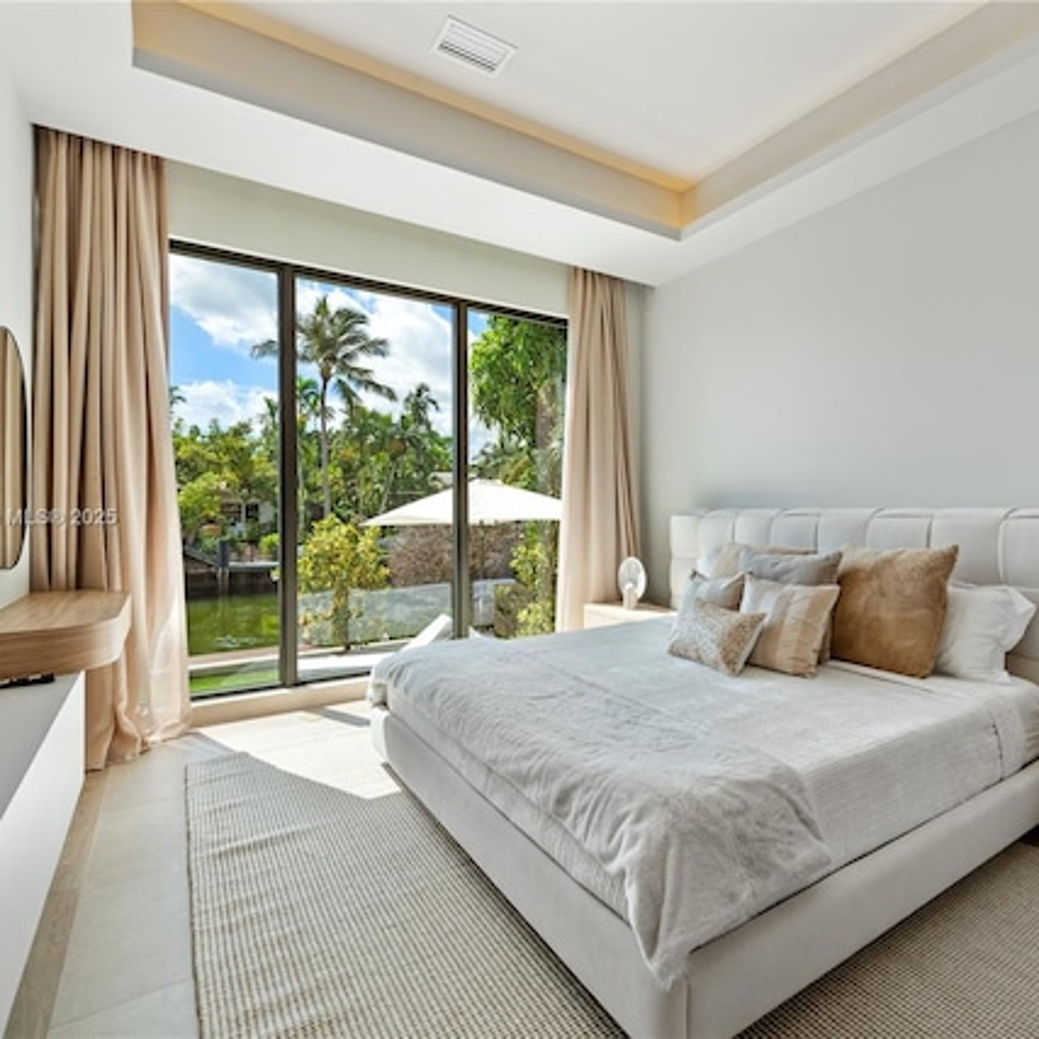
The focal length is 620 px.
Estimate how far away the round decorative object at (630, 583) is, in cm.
417.6
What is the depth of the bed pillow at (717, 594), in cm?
263.5
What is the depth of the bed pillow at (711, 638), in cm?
237.3
